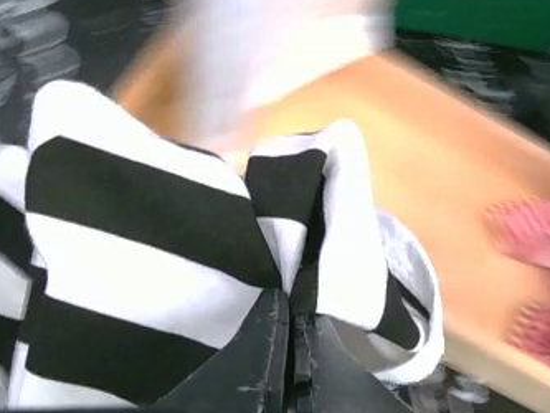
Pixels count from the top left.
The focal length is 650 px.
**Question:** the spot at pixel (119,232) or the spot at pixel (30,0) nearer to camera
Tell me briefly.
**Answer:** The spot at pixel (119,232), I think.

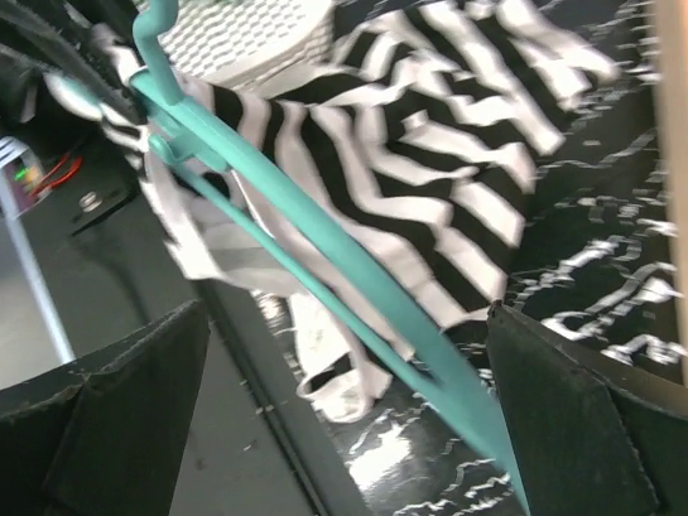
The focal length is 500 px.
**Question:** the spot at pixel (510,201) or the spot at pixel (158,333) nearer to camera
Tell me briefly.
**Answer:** The spot at pixel (158,333), I think.

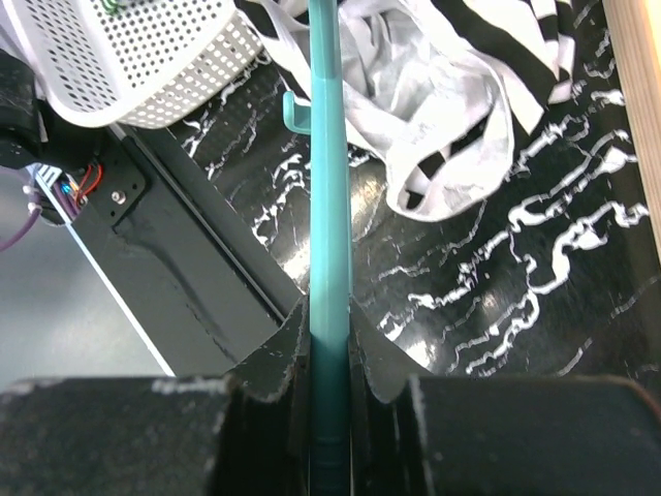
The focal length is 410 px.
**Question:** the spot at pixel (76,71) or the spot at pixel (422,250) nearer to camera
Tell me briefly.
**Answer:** The spot at pixel (422,250), I think.

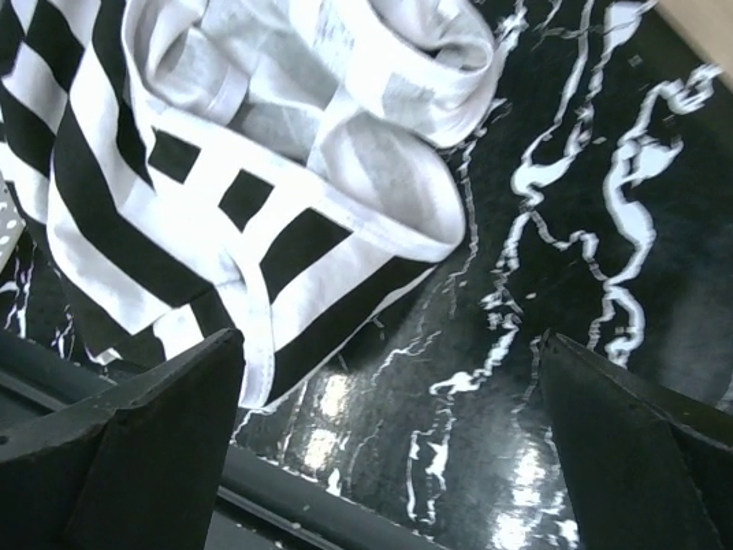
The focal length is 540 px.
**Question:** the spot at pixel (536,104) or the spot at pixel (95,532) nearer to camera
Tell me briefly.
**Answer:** The spot at pixel (95,532), I think.

